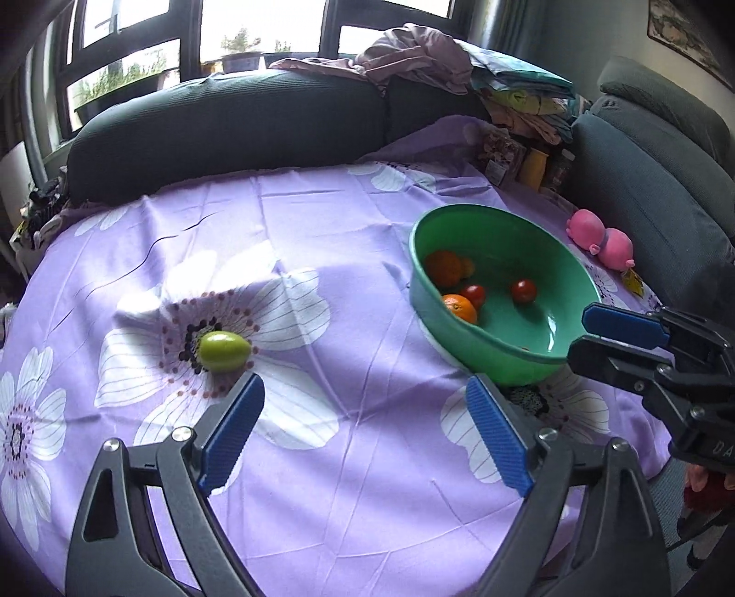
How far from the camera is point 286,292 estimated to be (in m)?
0.234

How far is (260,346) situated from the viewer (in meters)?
0.223

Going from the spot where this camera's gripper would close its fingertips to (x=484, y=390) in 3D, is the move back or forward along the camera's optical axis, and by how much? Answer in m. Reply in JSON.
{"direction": "back", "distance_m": 0.032}

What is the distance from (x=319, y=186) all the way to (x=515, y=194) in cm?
43.8

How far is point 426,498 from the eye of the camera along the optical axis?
0.486 ft

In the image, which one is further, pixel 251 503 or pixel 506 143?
pixel 506 143

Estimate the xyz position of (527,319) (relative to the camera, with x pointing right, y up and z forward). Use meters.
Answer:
(0.179, -0.021, 0.281)

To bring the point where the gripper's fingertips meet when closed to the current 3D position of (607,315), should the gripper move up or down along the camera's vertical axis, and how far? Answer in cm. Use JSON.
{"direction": "up", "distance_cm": 2.6}

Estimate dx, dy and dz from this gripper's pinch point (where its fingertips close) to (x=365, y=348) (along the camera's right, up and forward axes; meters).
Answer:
(-0.002, -0.002, 0.083)

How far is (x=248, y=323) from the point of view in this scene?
0.228m

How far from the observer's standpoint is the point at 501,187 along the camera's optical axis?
0.555 m

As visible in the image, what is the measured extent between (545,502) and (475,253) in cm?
30.7

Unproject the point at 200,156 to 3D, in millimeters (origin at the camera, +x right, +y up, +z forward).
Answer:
(-325, 278, 420)

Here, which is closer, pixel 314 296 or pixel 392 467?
pixel 392 467

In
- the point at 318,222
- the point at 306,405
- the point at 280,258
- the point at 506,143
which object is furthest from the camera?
the point at 506,143

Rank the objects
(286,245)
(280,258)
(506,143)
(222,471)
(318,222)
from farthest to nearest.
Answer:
(506,143)
(318,222)
(286,245)
(280,258)
(222,471)

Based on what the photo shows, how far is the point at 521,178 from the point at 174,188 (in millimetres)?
811

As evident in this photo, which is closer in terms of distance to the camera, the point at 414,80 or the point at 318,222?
the point at 318,222

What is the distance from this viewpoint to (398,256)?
1.035ft

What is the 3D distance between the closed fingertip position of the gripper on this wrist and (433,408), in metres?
0.082

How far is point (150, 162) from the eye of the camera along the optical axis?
1.241ft

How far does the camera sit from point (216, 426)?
0.073 m

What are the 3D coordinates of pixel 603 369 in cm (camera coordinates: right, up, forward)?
(10.5, -3.1, 9.1)

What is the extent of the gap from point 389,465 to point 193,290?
0.730 ft

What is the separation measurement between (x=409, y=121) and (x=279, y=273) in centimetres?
49.5

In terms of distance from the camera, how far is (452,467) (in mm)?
160

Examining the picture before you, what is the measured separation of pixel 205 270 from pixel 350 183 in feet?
0.935
